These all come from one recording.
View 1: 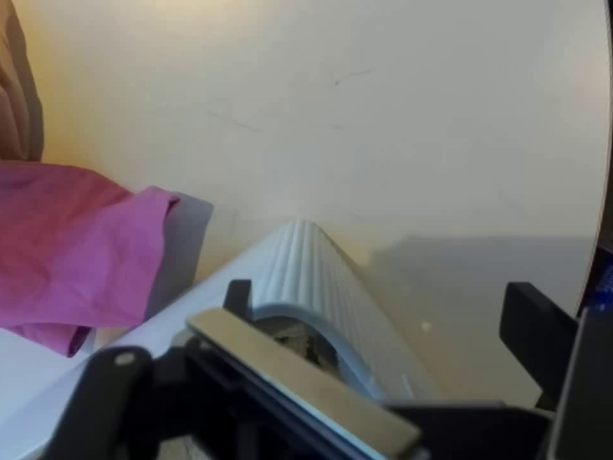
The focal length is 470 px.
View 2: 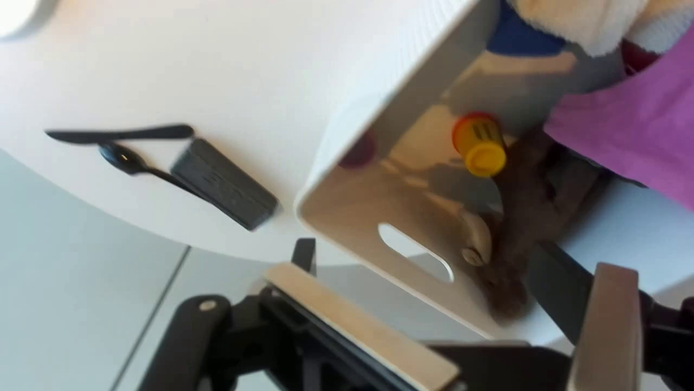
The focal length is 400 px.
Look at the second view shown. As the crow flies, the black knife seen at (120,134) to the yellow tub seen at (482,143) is 41 cm.
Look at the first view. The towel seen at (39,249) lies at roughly 31 cm from the camera.
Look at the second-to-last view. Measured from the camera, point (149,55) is 29 cm away.
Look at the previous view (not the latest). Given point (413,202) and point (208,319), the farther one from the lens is point (413,202).
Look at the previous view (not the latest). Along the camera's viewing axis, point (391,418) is 8 cm out.
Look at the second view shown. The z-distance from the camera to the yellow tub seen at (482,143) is 38 cm.
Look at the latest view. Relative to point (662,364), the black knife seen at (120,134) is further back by 36 cm.
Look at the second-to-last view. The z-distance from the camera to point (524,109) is 29 cm.
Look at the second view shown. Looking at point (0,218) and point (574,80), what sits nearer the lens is point (574,80).
